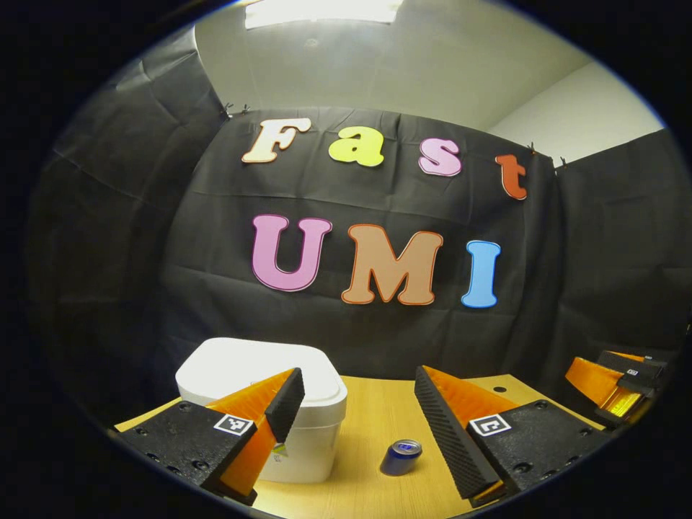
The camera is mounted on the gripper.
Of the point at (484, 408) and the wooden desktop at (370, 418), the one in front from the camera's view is the point at (484, 408).
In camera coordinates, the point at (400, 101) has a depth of 149 centimetres.
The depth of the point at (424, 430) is 38 centimetres.
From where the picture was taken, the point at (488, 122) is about 142 centimetres away.
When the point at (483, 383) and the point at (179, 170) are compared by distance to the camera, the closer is the point at (483, 383).
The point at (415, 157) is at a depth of 78 centimetres.
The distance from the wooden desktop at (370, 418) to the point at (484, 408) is 54 centimetres.
